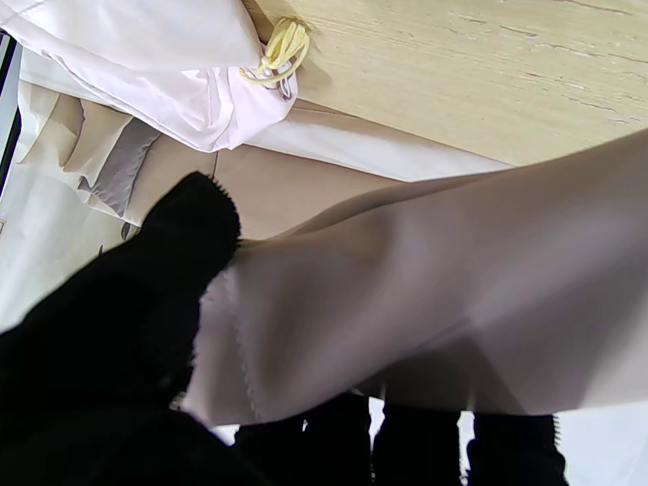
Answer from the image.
Operator: Going by depth from the camera, is pixel (11, 21) the nearer one relative to pixel (551, 401)? Reply YES or NO.
Robot: NO
Operator: Going by depth from the camera, is pixel (215, 45) the nearer one relative to pixel (331, 52)? Reply YES or NO.
Robot: YES
Operator: What's the range from the camera to pixel (487, 381)? No need to be exact. Say it as you would aloud.
Robot: ninety-five millimetres
Operator: Report the depth value at pixel (287, 295). No need to be exact. Say it as you would aloud.
Robot: ninety-two millimetres
Operator: Can you tell if pixel (239, 374) is more than 50 millimetres away from the camera? Reply YES or NO.
Robot: YES
